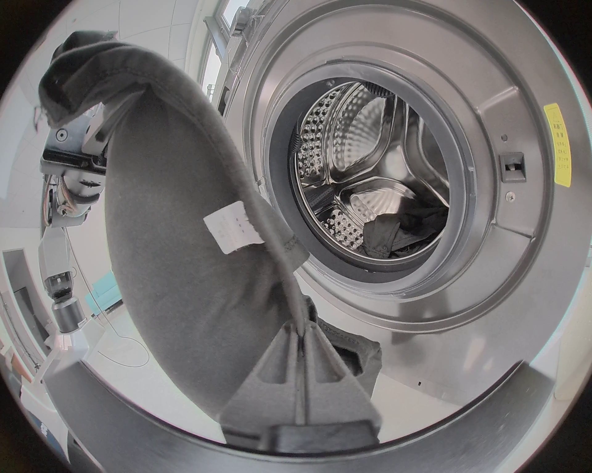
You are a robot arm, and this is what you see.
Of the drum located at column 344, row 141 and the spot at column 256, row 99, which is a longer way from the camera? I'd go with the drum located at column 344, row 141.
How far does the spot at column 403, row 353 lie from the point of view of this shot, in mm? 213 mm.
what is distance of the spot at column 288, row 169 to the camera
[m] Approximately 0.318 m.
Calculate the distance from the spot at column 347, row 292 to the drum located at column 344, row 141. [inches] It comes to 17.1 in.
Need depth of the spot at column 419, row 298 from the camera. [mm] It's about 160 mm away.
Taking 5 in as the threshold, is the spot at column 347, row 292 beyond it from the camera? yes
